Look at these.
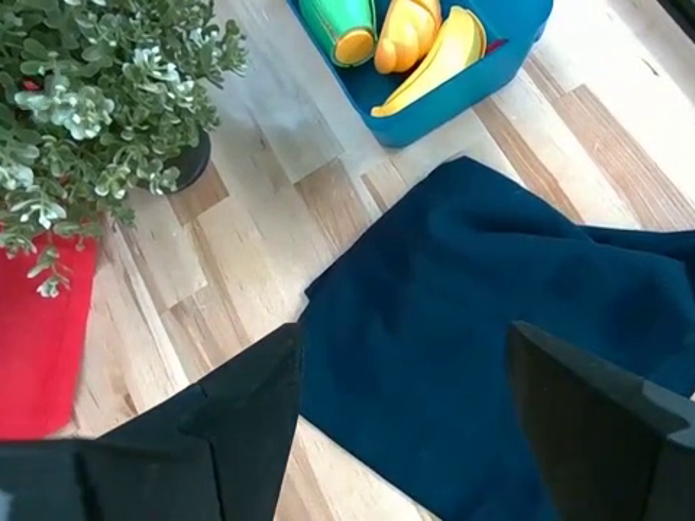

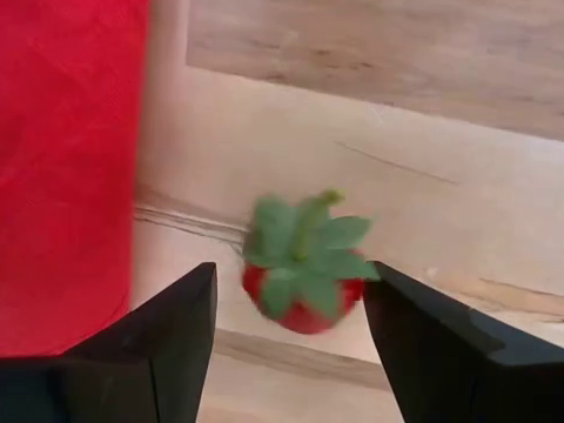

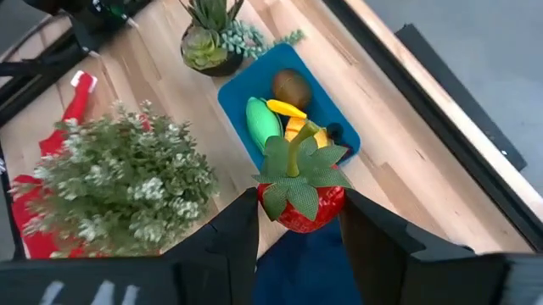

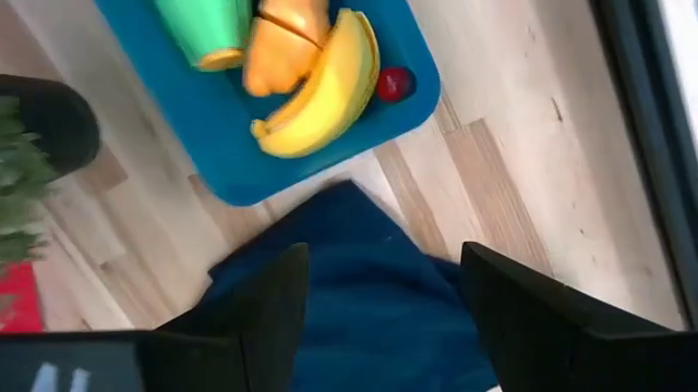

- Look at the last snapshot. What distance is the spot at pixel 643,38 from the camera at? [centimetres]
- 17.4 centimeters
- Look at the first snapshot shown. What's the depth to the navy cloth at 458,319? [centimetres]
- 28.7 centimeters
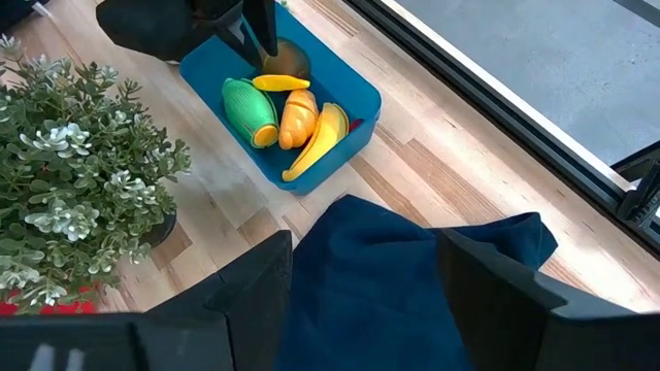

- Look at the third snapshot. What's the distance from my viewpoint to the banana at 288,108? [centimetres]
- 38.0 centimeters
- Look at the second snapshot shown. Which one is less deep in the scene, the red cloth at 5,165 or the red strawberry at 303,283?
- the red cloth
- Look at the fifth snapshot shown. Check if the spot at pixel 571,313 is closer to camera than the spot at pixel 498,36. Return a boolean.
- true
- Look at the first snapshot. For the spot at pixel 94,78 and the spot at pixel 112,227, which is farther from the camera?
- the spot at pixel 112,227
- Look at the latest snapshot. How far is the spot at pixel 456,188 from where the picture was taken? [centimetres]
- 33.5 centimeters
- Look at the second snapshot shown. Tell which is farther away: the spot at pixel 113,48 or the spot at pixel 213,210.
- the spot at pixel 213,210
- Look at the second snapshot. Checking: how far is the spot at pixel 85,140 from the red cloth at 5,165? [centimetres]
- 1.8 centimeters
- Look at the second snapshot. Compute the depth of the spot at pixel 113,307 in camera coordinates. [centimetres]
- 11.9 centimeters
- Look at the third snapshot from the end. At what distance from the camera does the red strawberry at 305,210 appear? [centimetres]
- 9.0 centimeters
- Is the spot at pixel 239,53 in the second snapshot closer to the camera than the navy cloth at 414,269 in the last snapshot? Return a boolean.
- true
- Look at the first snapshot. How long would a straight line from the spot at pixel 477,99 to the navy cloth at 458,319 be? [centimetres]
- 14.6 centimeters
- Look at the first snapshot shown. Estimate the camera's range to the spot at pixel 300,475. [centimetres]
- 30.6 centimeters
